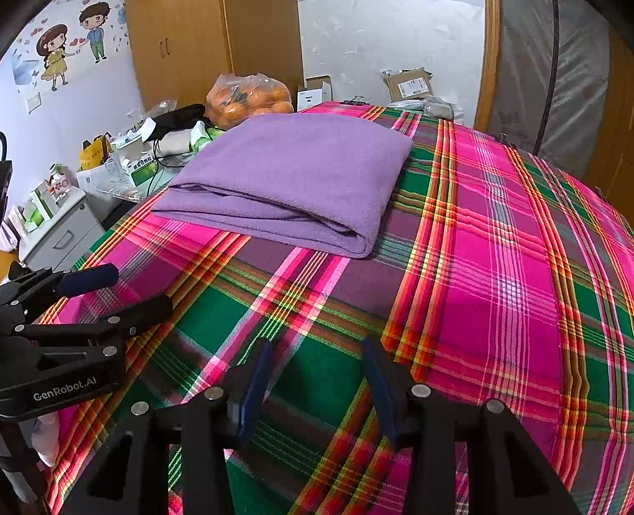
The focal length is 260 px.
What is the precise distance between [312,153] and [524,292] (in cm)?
19.7

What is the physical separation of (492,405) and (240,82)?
0.898m

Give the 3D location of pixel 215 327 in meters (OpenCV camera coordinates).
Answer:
(-0.060, 0.040, 0.139)

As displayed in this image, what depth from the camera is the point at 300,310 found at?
14.5 centimetres

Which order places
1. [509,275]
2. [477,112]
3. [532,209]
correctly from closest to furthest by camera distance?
[509,275] → [532,209] → [477,112]

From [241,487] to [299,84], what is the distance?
1.572 metres

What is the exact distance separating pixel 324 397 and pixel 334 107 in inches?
20.78

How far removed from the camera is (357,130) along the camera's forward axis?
0.770 feet

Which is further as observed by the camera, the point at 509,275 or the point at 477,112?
the point at 477,112

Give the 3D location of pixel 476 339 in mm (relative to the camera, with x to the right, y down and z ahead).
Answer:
(91, 45, 121)

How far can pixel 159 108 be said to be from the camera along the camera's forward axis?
0.713 metres

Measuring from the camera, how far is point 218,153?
0.236m

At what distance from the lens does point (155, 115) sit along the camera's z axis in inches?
27.57

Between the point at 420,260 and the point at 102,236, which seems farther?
the point at 102,236

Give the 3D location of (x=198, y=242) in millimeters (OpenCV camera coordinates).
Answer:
(-96, -13, 193)

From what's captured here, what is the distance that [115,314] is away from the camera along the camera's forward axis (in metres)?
0.105

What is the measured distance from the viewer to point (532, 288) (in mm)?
140

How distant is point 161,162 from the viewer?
0.684 meters

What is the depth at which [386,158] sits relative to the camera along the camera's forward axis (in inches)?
7.94

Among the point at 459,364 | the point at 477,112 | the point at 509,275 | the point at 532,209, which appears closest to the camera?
the point at 459,364

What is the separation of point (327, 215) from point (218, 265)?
0.275 ft

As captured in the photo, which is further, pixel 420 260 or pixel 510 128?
pixel 510 128

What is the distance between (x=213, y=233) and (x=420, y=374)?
0.593 feet
